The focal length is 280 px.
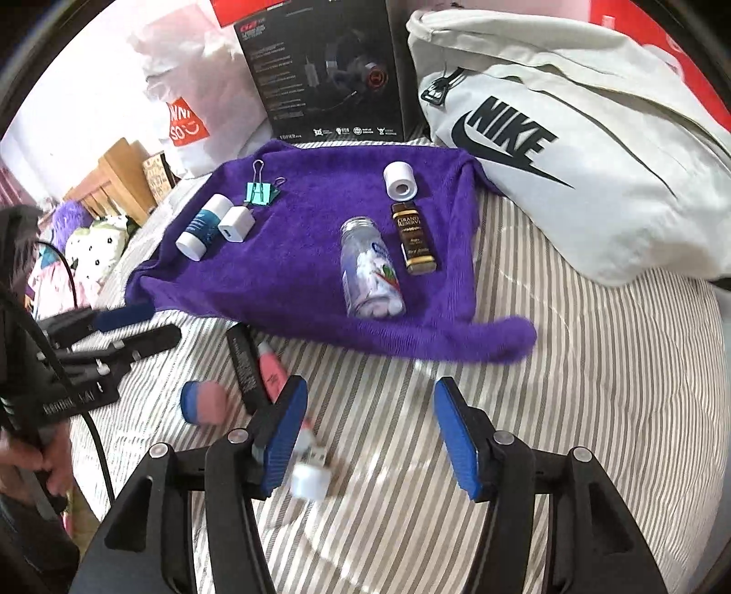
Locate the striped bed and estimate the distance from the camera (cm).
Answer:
[571,411], 14.1 cm

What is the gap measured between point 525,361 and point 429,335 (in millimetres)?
78

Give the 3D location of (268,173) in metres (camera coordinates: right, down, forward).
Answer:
(-0.126, -0.160, 0.325)

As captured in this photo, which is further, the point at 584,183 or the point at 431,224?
the point at 431,224

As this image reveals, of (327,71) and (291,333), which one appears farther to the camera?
(327,71)

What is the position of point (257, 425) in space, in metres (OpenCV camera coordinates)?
(-0.035, 0.041, 0.079)

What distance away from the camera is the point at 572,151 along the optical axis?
141mm

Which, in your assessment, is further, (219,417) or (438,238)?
(438,238)

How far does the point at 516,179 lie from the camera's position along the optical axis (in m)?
0.206

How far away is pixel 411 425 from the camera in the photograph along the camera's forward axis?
0.531 feet

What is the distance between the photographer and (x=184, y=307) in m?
0.235

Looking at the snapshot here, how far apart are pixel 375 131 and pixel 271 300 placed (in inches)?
10.71

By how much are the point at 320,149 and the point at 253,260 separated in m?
0.151

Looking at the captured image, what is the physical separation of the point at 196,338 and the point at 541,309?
29.9cm

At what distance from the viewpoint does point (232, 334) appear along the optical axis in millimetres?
211

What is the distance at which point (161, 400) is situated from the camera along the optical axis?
7.83 inches

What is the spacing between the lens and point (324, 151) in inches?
11.50

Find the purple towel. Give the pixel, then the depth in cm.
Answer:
[301,268], 24.1 cm

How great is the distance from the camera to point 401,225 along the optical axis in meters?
0.233
